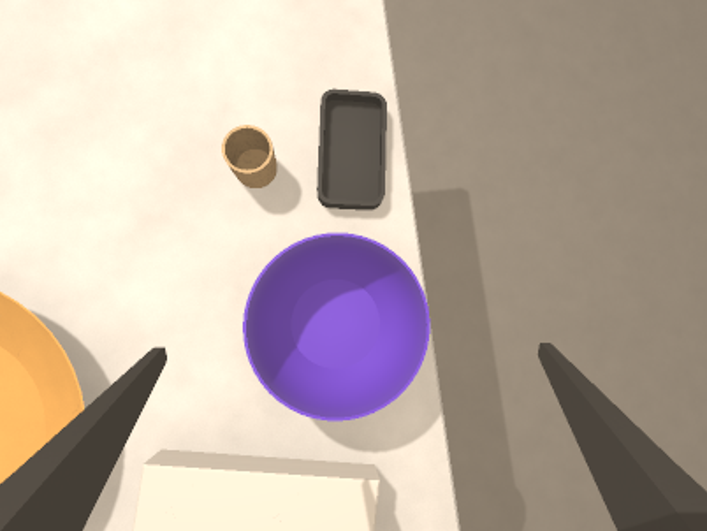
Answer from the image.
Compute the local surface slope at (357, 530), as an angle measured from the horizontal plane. ~0°.
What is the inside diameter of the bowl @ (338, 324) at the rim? ~4.0 inches.
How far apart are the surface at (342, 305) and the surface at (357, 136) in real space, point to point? ~4.8 inches.
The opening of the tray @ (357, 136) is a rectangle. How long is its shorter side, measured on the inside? ~1.6 inches.
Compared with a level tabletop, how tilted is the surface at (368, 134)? ~0°.
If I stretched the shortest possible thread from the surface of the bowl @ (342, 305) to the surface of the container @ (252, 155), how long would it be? ~2.2 inches.
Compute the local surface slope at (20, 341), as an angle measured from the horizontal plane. ~30°.
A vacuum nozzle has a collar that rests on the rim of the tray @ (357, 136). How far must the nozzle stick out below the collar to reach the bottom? ~0.4 inches.
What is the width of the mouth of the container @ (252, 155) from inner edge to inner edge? ~1.1 inches.
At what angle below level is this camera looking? ~82°.
